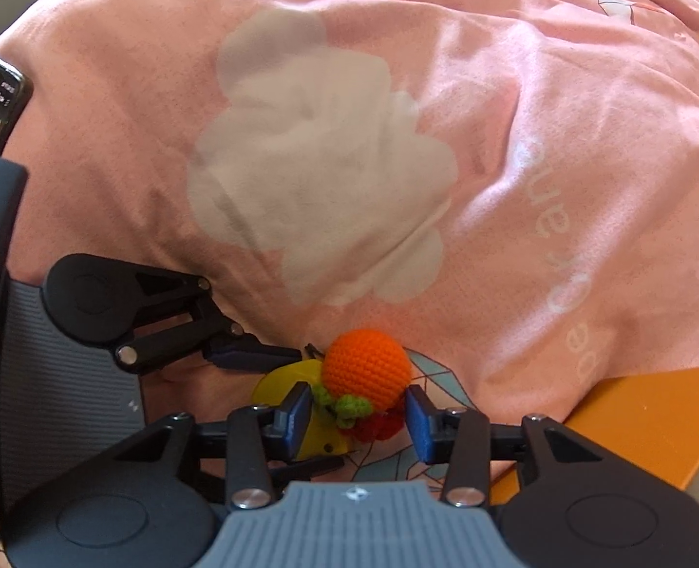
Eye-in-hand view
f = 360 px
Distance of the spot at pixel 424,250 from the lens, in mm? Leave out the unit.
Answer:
157
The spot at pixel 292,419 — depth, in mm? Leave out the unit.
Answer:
98
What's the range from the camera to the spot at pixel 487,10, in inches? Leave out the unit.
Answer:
7.2
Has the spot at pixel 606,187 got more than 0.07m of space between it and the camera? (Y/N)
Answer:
Y
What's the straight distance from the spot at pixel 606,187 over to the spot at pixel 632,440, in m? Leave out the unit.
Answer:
0.116
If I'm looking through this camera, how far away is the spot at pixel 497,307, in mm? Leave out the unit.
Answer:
158
